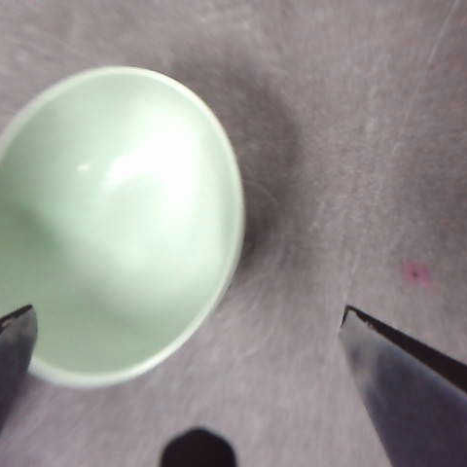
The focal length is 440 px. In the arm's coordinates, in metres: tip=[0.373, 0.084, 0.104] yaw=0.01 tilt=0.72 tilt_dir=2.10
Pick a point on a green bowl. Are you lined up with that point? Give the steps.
Green bowl: at (107, 216)
Going straight down, the gripper lands at: (261, 326)
Gap right in the picture ≈ -0.081 m
Gap up in the picture ≈ 0.059 m
Picture right, in the arm's axes = (cos(yaw), sin(yaw)) = (cos(0.01), sin(0.01)) = (1.000, 0.010)
Picture up, in the arm's axes = (-sin(yaw), cos(yaw)) = (-0.010, 1.000)
Move = gap right * picture right + gap up * picture up = -0.081 * (1.000, 0.010) + 0.059 * (-0.010, 1.000) = (-0.082, 0.058) m
New position = tip + move = (0.373, 0.084) + (-0.082, 0.058) = (0.291, 0.142) m
Distance to move = sqrt((-0.082)^2 + 0.058^2) = 0.100 m
Lined up (within 0.02 m)? 0.100 >= 0.02, so no
